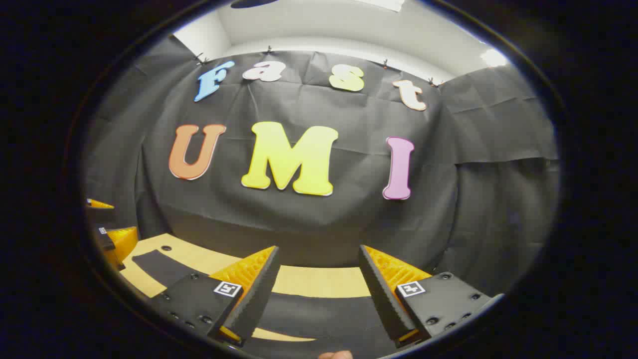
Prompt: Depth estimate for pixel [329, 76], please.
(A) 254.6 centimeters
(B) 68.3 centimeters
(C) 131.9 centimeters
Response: B

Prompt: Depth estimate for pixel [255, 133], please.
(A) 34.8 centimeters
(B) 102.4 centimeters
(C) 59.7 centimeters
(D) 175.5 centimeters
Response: C

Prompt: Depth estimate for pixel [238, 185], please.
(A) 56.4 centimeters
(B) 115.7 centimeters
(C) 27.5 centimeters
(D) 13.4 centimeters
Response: A

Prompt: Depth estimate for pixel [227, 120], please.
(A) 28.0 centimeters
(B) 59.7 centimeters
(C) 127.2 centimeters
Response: B

